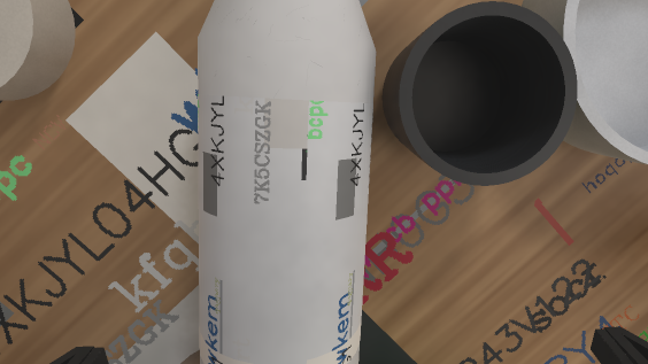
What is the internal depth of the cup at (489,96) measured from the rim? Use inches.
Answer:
Around 1.6 inches
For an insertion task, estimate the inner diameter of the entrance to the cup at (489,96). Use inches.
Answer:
Around 1.7 inches
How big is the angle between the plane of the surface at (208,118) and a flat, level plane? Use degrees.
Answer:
Around 47 deg
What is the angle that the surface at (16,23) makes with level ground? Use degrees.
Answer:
Around 0 deg
